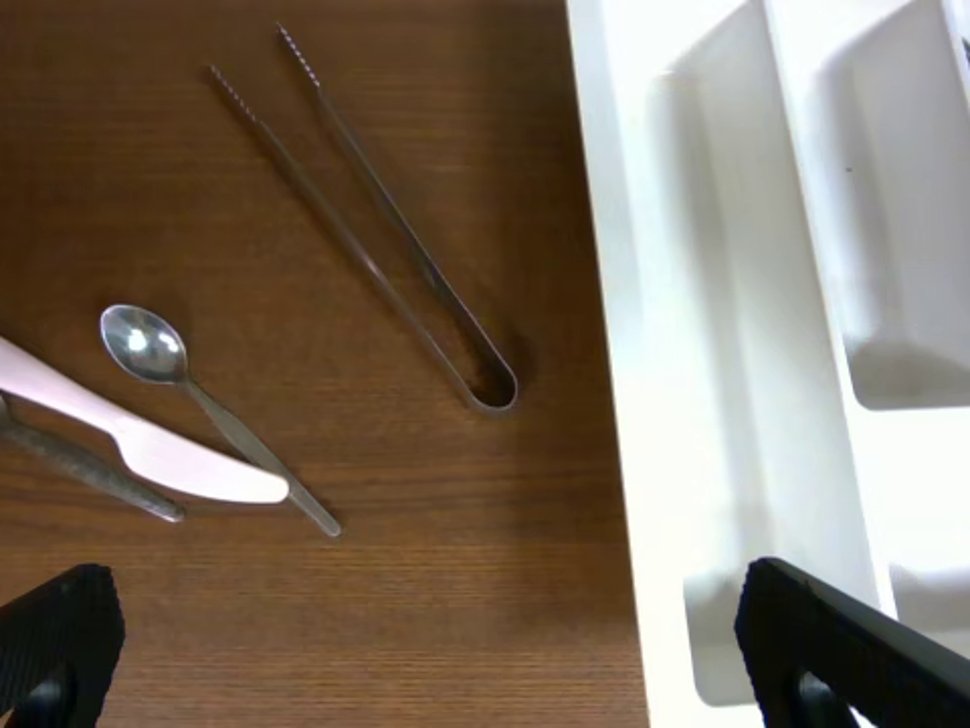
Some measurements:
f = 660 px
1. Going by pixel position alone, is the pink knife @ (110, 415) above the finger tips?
Yes.
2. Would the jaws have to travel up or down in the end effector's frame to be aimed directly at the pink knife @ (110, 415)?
Down.
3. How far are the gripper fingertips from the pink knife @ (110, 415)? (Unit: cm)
24.2 cm.
